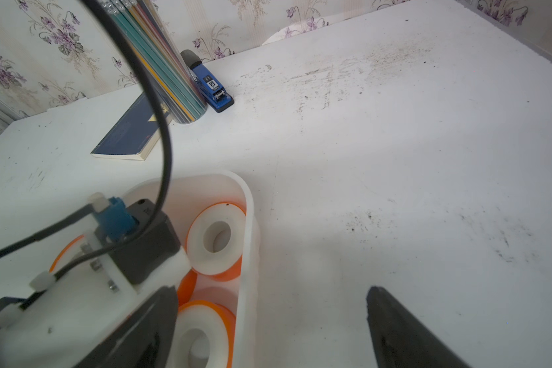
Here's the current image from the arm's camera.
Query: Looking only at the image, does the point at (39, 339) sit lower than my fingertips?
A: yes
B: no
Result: A
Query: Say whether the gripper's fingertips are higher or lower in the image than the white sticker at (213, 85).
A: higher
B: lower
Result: B
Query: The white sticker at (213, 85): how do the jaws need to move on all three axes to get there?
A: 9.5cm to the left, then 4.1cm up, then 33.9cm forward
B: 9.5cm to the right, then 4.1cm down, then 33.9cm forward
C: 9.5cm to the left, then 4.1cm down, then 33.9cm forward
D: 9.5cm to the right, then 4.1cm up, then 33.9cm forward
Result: A
